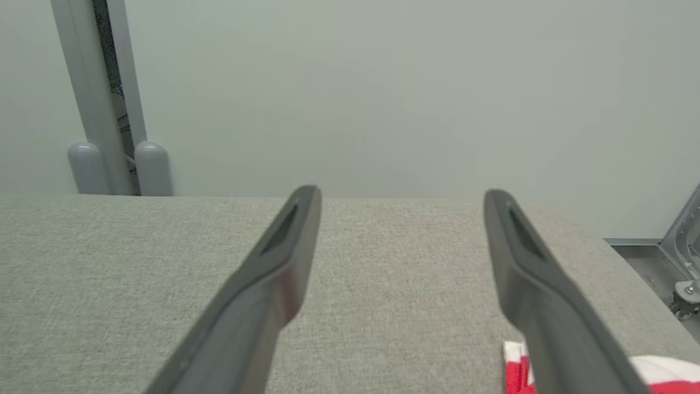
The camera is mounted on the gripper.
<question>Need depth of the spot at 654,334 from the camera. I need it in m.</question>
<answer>Estimated at 0.256m.</answer>
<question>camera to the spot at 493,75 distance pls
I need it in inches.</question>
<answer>Depth: 19.1in.</answer>
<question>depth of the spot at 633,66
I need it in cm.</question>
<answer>The depth is 48.4cm.</answer>
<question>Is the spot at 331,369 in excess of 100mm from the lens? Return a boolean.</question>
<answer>true</answer>
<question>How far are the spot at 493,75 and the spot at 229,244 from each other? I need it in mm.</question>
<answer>363mm or so.</answer>
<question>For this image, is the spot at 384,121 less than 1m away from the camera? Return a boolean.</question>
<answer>true</answer>
